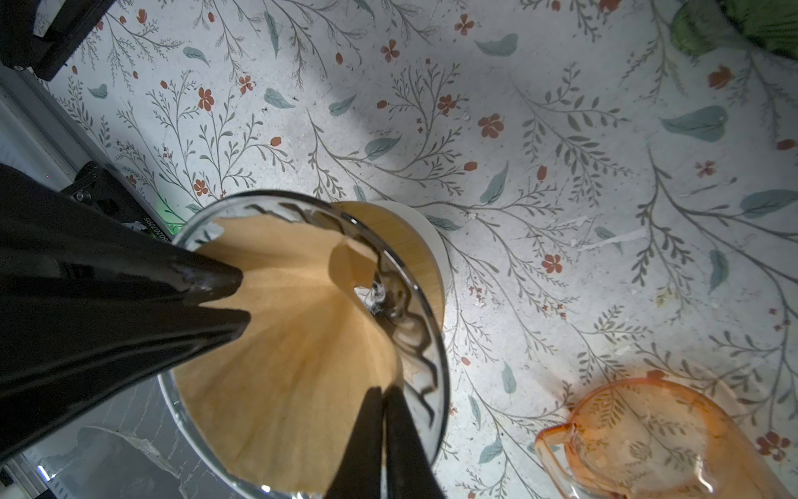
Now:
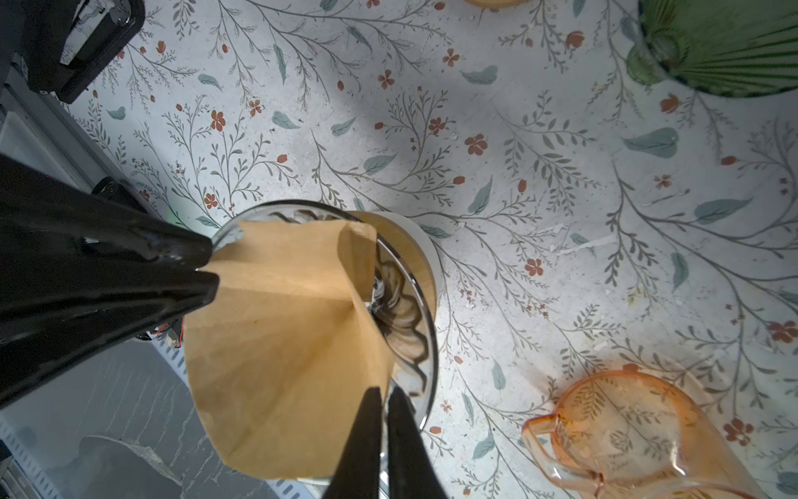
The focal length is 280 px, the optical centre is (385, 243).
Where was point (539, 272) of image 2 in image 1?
[557, 269]
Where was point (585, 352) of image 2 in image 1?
[606, 356]
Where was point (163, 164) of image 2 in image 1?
[149, 148]
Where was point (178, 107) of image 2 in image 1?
[163, 85]
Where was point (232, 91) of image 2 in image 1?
[221, 66]
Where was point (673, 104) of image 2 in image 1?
[724, 77]
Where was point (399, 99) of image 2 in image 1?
[405, 74]
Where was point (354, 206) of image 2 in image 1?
[354, 195]
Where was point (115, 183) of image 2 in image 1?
[99, 168]
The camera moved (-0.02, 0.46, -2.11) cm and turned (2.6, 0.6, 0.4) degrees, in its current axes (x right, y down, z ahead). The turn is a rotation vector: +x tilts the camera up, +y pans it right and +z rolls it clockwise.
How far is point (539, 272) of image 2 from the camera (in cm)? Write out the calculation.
Match in image 1: (557, 269)
Lens distortion: small
Corrected for the turn = (557, 269) rotated by (-2.6, -0.6, -0.4) degrees = (554, 280)
Disparity in x = 554 - 539 = 15 px
Pixels from centre = 554 - 385 = 169 px
Depth = (focal length * move right - pixels from centre * move ahead) / disparity = (280 * (-0.02) - 169 * (-2.11)) / 15 = (-5.6 - (-356.59)) / 15 = 350.99 / 15 = 23.4 cm
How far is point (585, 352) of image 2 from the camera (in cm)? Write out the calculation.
Match in image 1: (606, 356)
Lens distortion: small
Corrected for the turn = (606, 356) rotated by (-2.6, -0.6, -0.4) degrees = (606, 368)
Disparity in x = 606 - 585 = 21 px
Pixels from centre = 606 - 385 = 221 px
Depth = (focal length * move right - pixels from centre * move ahead) / disparity = (280 * (-0.02) - 221 * (-2.11)) / 21 = (-5.6 - (-466.31)) / 21 = 460.71 / 21 = 21.9 cm
